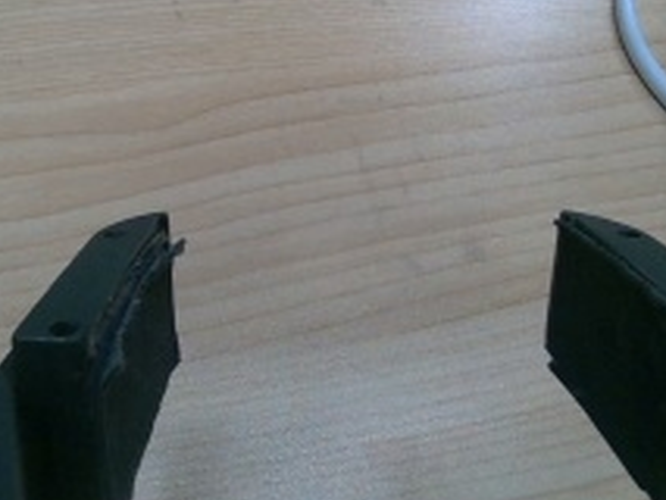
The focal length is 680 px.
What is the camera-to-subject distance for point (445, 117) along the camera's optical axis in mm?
193

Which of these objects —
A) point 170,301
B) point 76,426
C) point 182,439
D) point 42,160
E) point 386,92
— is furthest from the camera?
point 386,92

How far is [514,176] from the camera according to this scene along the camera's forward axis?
184 millimetres

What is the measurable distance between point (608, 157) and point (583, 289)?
0.354 ft

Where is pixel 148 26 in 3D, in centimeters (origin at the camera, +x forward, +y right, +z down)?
(20.0, -5.6, -6.8)

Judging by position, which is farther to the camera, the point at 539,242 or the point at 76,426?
the point at 539,242

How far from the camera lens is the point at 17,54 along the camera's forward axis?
0.190 m

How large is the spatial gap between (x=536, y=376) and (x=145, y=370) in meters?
0.099

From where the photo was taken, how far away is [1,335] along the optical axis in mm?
147

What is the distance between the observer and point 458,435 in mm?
147

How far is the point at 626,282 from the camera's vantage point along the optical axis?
85 mm

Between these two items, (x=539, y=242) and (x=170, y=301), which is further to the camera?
(x=539, y=242)

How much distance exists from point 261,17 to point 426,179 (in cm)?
7.6

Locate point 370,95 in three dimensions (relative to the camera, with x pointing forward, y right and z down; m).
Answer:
(0.194, 0.010, -0.044)

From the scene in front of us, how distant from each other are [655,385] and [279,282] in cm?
9.4

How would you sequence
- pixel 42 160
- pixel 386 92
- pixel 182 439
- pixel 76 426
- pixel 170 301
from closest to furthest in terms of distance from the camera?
1. pixel 76 426
2. pixel 170 301
3. pixel 182 439
4. pixel 42 160
5. pixel 386 92

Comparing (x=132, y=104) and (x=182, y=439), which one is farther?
(x=132, y=104)

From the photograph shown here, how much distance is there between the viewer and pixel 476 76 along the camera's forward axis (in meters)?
0.202

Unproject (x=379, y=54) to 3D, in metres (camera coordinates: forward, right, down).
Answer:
(0.203, 0.014, -0.059)

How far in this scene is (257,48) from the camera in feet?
0.656

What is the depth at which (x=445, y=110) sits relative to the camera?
0.635 feet

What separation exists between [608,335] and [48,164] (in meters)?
0.140

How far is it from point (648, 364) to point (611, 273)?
13 millimetres
